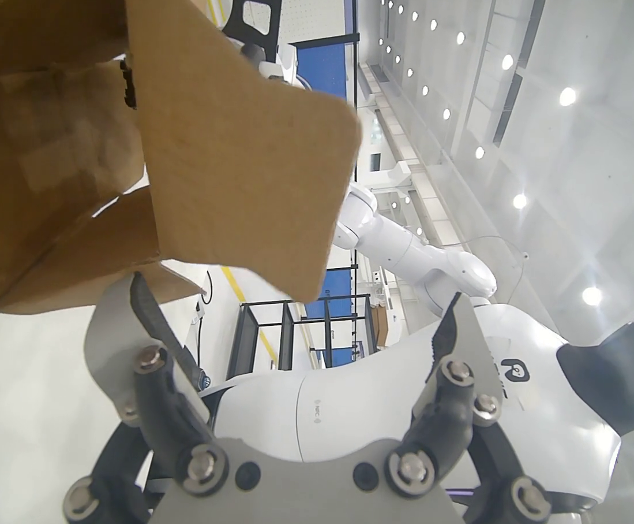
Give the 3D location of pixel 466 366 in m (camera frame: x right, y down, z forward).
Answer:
(0.046, 0.032, 0.082)

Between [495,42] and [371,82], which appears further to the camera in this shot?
[371,82]

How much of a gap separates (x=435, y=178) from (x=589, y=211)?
2.96 m

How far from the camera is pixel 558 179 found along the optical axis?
371.8cm

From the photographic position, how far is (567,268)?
369.9 centimetres

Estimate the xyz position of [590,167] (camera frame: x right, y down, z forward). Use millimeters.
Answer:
(3364, -1174, 3312)

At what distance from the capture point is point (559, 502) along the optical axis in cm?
28.2

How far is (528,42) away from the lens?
3.81 metres

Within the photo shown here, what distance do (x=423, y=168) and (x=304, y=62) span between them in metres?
4.45

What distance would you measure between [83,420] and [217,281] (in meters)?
1.85

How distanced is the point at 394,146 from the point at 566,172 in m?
3.50

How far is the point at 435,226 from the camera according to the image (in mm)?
5578

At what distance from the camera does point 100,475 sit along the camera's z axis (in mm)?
60

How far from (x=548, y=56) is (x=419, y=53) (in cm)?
303.8

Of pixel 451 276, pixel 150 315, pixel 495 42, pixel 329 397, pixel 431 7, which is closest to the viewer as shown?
pixel 150 315

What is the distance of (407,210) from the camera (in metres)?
6.17

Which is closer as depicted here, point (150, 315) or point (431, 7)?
point (150, 315)

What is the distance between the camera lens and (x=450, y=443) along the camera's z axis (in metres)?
0.06

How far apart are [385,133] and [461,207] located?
2546 mm

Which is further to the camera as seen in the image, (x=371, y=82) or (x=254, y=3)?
(x=371, y=82)

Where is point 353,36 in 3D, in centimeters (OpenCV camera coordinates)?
(30.1, -186.3, 233.6)

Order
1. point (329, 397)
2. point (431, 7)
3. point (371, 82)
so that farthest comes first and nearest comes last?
point (371, 82) → point (431, 7) → point (329, 397)

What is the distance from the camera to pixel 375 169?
20.977ft
